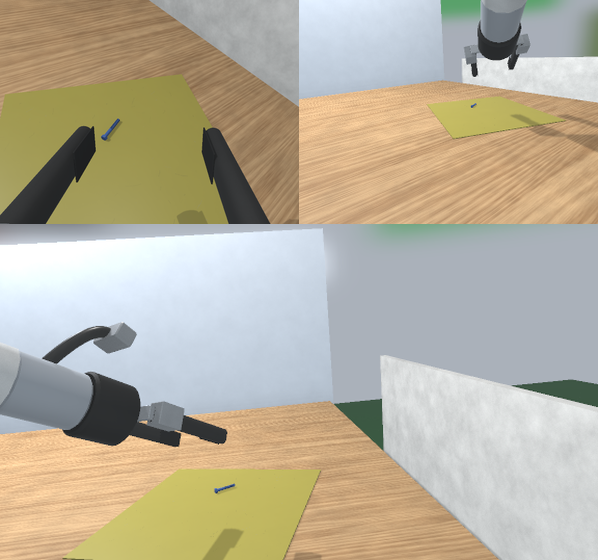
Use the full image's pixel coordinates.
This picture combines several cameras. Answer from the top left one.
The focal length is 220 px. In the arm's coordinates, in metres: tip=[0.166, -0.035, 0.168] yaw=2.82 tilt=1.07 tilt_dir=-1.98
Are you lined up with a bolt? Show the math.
Bolt: at (110, 129)
Spot straight below the gripper: (136, 197)
Offset right in the picture: about -0.046 m
Offset up in the picture: about 0.083 m
Picture right, in the arm's axes = (cos(yaw), sin(yaw)) = (cos(2.82), sin(2.82)) = (-0.949, 0.316)
Picture up, in the arm's axes = (-sin(yaw), cos(yaw)) = (-0.316, -0.949)
Move = offset right * picture right + offset up * picture up = -0.046 * (-0.949, 0.316) + 0.083 * (-0.316, -0.949) = (0.017, -0.093) m
Goal = tip + move = (0.166, -0.035) + (0.017, -0.093) = (0.183, -0.128) m
Distance to move = sqrt(0.017^2 + (-0.093)^2) = 0.095 m
Lined up (within 0.02 m)? 0.095 >= 0.02, so no
